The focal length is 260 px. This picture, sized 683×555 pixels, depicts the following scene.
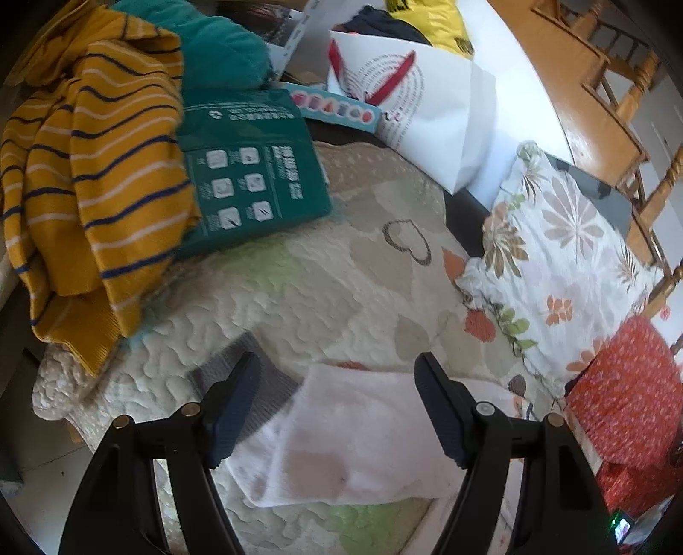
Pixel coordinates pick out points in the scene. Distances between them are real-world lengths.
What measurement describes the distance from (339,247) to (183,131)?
0.241 metres

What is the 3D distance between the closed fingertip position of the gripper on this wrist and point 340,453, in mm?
126

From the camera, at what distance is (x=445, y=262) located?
47.1 centimetres

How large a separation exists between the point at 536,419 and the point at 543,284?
266 millimetres

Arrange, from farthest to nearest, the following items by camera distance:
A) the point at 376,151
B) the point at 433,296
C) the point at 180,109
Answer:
the point at 376,151, the point at 433,296, the point at 180,109

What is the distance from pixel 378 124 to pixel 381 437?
0.525 metres

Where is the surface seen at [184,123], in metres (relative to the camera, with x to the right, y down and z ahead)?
(-0.166, -0.175, 0.206)

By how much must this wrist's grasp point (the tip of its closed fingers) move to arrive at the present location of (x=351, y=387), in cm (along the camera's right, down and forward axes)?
(1.3, 6.0, 10.4)

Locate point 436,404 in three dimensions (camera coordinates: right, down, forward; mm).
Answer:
(35, 42, 83)

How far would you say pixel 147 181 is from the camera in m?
0.127

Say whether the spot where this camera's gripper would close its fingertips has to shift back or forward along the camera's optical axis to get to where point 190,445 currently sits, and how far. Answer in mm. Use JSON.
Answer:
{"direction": "back", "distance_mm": 77}

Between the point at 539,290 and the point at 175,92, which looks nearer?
the point at 175,92

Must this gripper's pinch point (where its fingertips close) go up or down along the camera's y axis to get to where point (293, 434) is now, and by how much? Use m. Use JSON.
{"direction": "down", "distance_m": 0.085}

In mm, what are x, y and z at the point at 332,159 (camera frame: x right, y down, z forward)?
(-9, -202, 385)

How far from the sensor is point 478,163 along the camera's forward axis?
1.769 ft

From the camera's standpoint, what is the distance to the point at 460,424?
0.066m

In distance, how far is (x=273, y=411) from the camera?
0.191 meters

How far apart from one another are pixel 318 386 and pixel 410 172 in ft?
1.649

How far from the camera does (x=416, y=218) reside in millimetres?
516

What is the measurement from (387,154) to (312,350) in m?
0.441

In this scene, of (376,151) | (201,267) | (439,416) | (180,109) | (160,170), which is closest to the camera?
(439,416)

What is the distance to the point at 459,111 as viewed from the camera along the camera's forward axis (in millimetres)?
409

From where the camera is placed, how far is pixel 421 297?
14.86 inches

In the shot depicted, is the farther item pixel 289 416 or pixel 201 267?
pixel 201 267

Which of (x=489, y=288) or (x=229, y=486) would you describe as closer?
(x=229, y=486)

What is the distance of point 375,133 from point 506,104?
0.386 m

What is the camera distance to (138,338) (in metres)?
0.166
